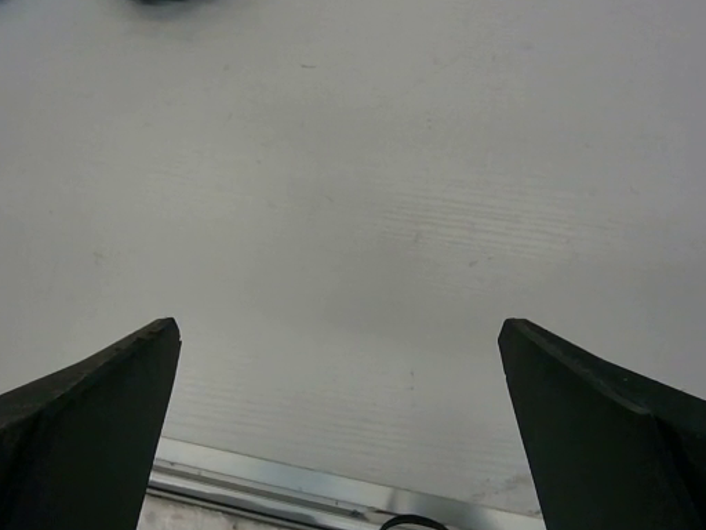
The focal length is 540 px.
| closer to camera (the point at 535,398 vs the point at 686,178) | the point at 535,398 |
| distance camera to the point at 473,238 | 35 cm |
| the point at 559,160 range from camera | 35 cm |
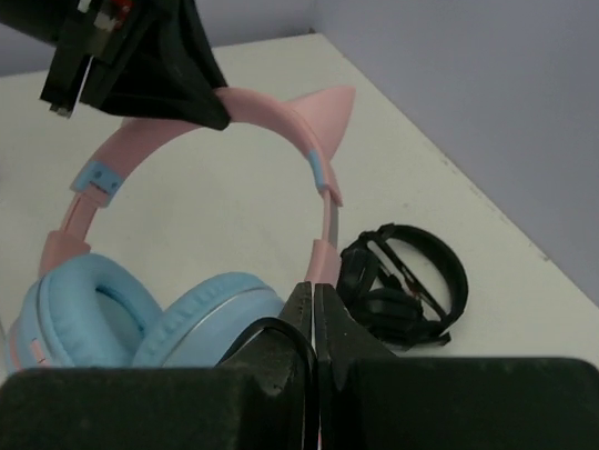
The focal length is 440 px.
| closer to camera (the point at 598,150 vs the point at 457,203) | the point at 598,150 |
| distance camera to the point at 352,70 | 89 cm |
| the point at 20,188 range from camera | 56 cm |
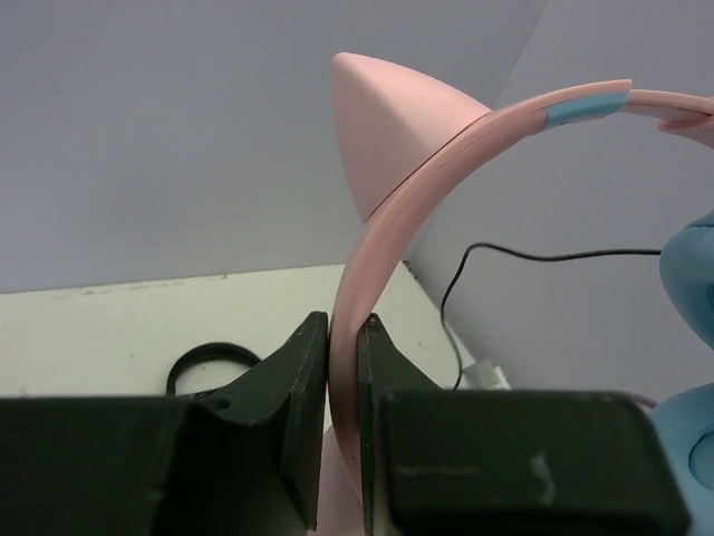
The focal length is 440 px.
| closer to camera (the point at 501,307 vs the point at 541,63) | the point at 541,63 |
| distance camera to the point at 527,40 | 82 cm |
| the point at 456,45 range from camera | 75 cm |
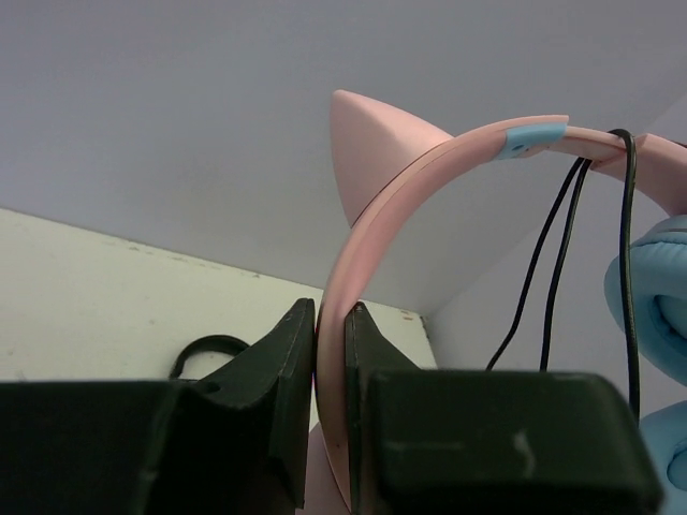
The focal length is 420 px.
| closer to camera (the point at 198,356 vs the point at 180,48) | the point at 180,48 |
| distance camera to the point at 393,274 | 95 cm |
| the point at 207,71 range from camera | 56 cm |
